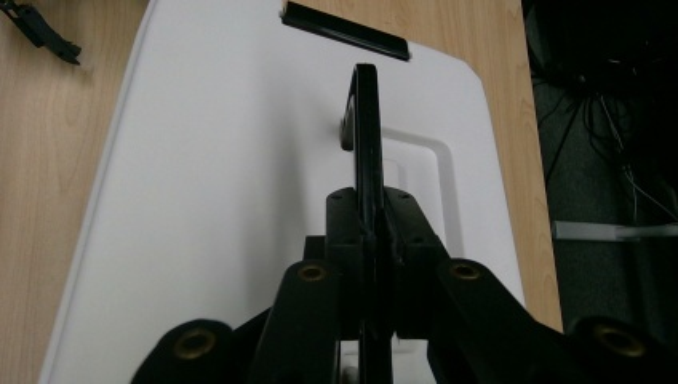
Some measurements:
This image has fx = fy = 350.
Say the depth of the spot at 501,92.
41.5 cm.
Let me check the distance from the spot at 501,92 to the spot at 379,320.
40.7 cm.
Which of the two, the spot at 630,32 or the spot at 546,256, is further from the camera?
The spot at 630,32.
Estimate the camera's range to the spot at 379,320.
8.5 cm.
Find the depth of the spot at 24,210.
23.5 cm.
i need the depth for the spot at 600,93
144.0 cm.
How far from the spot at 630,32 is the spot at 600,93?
33.8 cm.
